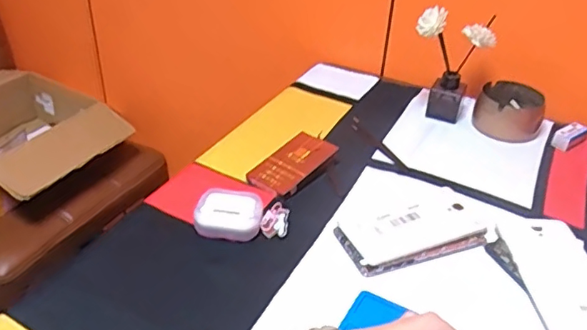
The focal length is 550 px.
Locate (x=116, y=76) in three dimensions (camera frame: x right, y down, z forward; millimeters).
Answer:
(-391, -194, 1205)

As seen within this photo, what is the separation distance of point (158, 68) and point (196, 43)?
0.329 feet

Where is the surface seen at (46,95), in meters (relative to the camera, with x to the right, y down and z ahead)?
(-0.559, -0.158, 1.242)

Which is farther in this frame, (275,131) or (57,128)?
(57,128)

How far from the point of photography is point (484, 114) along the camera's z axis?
0.736 meters

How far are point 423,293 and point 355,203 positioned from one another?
13.0 cm

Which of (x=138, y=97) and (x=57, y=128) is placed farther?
(x=138, y=97)

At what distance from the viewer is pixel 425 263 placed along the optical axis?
523mm

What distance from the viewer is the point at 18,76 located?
1.205 m

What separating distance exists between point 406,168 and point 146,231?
31.5 centimetres

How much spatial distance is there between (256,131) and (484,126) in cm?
30.5

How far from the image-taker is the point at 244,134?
704 mm

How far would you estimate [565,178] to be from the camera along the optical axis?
654 mm

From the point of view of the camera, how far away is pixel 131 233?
0.530 m

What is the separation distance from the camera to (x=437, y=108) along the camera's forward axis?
75.9cm

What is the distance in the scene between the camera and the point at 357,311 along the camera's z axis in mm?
474

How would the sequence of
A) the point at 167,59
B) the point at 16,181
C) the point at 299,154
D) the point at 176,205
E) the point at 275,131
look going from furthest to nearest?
the point at 167,59 > the point at 16,181 > the point at 275,131 > the point at 299,154 > the point at 176,205

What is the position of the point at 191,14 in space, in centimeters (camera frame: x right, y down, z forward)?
(-21.3, -31.4, 114.4)

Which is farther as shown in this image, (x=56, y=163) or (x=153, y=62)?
(x=153, y=62)

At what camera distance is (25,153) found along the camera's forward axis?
0.973 metres

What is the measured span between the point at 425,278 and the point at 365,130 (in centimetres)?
26.3

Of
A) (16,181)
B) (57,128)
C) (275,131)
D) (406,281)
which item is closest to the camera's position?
(406,281)

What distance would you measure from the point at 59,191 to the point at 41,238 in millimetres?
111
